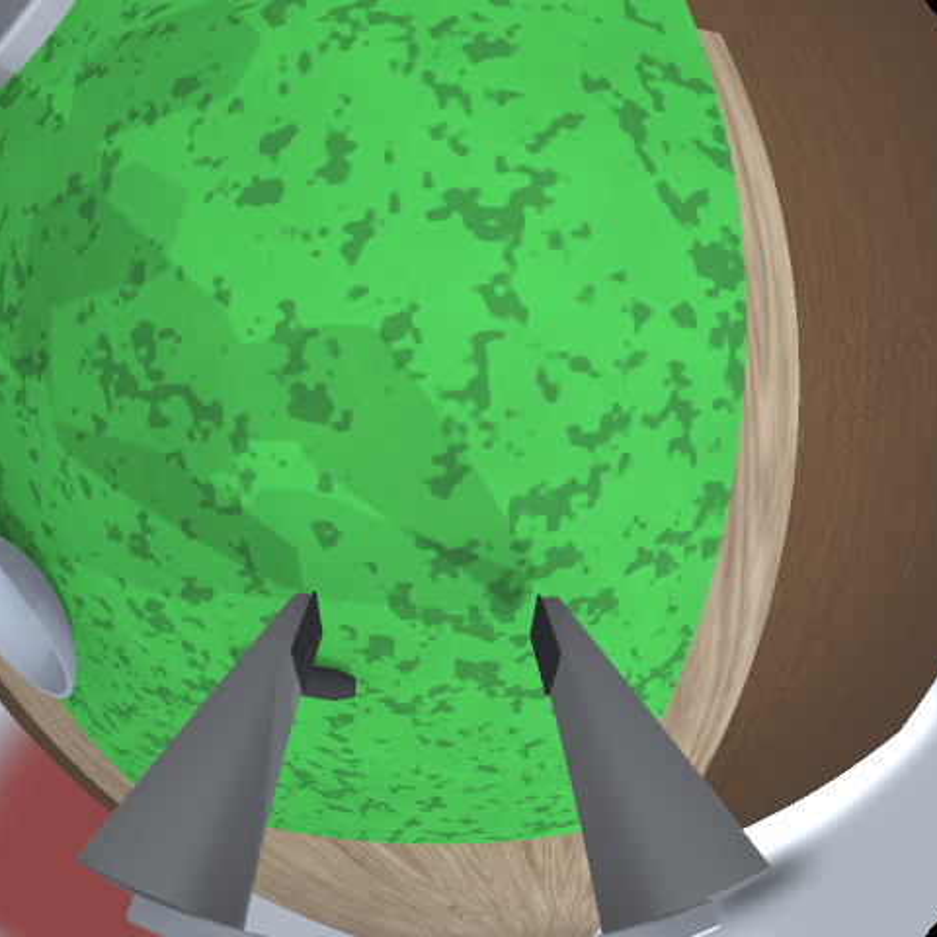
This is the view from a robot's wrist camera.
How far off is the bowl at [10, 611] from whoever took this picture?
The z-distance from the camera to the bowl is 147 millimeters.
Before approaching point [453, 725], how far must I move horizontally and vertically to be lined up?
To point right at point [453, 725], I need to shift 11 millimeters to the right and 71 millimeters down.
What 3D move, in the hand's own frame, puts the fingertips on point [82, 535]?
From the current fingertip position, point [82, 535] is reached by moving 142 millimeters to the left, 11 millimeters up and 17 millimeters forward.
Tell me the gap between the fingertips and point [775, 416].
Measured from the fingertips, point [775, 416] is 131 millimeters away.
